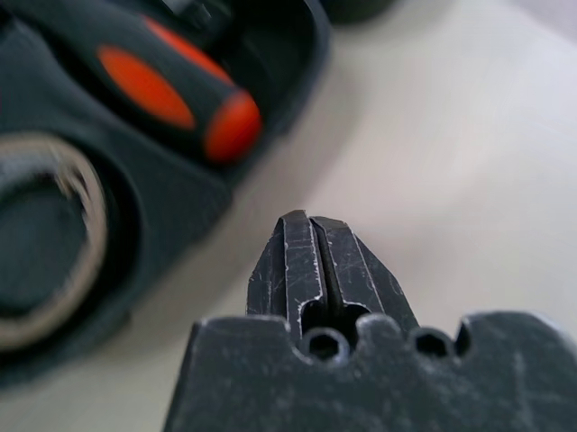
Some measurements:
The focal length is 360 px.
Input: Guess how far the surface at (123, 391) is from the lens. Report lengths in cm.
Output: 9.6 cm.
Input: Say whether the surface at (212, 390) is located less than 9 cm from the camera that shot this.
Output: Yes.
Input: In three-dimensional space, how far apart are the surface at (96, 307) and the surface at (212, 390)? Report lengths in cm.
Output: 5.9 cm.
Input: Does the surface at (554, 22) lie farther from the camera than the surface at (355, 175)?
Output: Yes.
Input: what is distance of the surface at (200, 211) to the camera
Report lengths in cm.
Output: 8.8 cm.
